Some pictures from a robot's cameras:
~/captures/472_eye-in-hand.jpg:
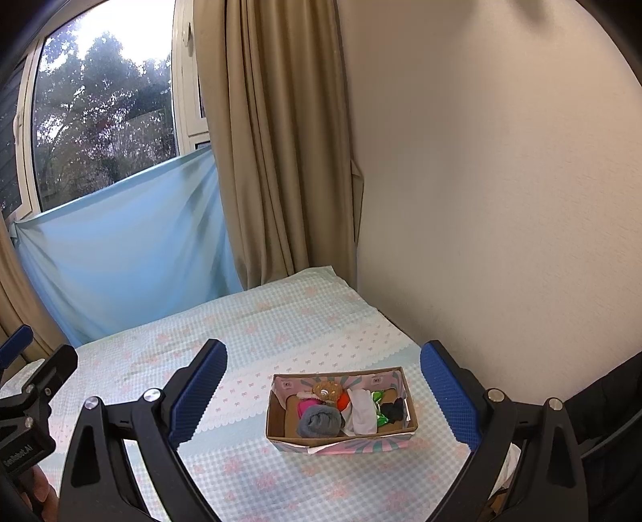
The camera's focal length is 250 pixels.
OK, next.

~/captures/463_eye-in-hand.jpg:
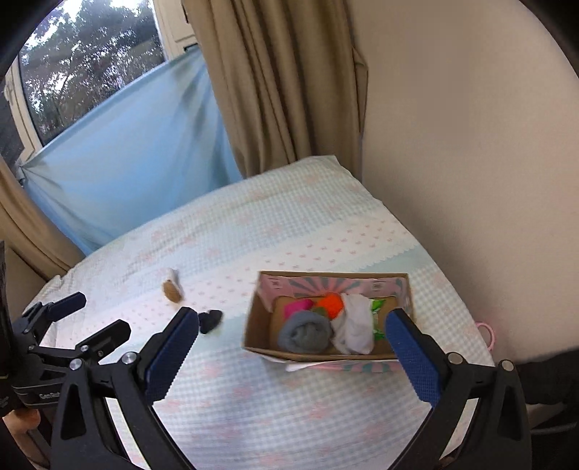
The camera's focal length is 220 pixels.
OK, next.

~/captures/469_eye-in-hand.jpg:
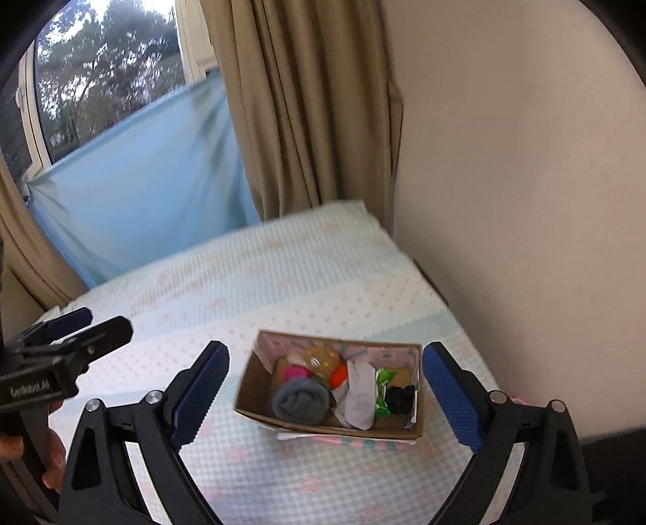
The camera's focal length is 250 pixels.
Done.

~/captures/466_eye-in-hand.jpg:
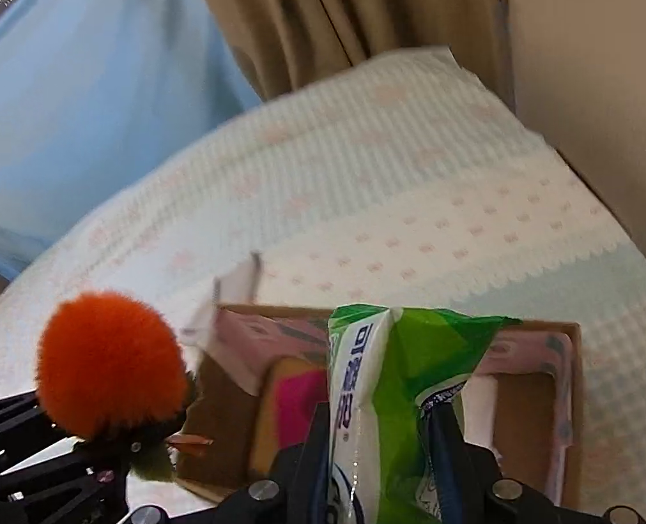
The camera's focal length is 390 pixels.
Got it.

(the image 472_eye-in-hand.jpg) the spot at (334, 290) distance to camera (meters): 0.971
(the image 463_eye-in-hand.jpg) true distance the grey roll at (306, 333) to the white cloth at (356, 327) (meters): 0.106
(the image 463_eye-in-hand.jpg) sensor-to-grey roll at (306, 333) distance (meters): 0.369
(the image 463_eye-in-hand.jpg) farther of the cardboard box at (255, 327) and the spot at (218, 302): spot at (218, 302)
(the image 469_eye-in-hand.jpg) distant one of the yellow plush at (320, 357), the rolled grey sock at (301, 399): yellow plush
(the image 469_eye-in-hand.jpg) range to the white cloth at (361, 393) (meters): 0.394
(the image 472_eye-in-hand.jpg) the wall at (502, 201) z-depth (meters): 0.482
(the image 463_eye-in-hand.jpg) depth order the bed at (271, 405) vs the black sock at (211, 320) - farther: black sock
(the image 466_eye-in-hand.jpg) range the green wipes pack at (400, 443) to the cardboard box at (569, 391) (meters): 0.194
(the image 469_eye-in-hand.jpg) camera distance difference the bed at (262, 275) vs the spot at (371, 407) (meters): 0.345
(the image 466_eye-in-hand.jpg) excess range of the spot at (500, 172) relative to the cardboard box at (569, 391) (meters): 0.241
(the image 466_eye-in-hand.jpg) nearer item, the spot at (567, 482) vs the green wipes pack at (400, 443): green wipes pack at (400, 443)
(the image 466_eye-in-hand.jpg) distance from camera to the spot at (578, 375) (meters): 0.207
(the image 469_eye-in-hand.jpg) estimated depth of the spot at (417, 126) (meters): 0.667
